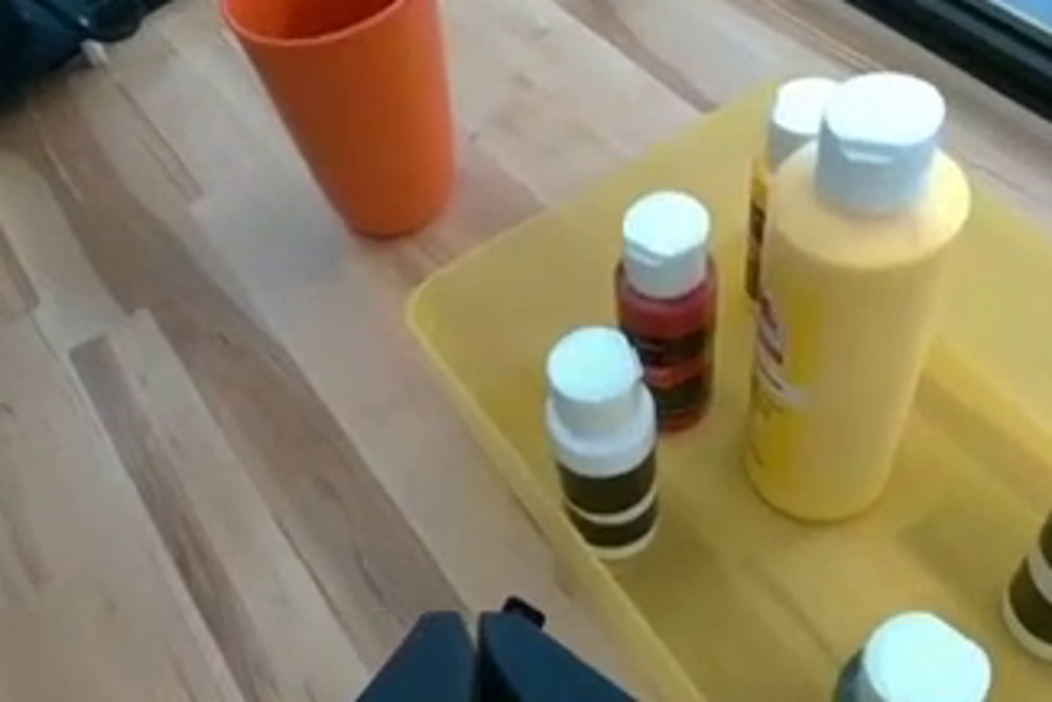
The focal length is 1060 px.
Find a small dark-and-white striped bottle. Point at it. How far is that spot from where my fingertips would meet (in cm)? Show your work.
Where the fingertips would meet: at (486, 646), depth ≈ 10.9 cm
Small dark-and-white striped bottle: at (599, 401), depth ≈ 30.4 cm
Forward = object depth - fingertip depth = 30.4 - 10.9 = 19.5 cm
Right of the fingertips ≈ 5.1 cm
Down from the fingertips ≈ -3.7 cm
Total distance = sqrt(forward^2 + right^2 + down^2) = sqrt(19.5^2 + 5.1^2 + (-3.7)^2) = 20.5 cm
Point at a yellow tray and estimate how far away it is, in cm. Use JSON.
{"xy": [741, 609], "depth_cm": 36.3}
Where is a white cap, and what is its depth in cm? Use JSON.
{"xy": [923, 677], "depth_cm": 24.1}
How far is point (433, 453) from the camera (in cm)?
42.7
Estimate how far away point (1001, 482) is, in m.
0.364
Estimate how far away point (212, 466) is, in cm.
45.1
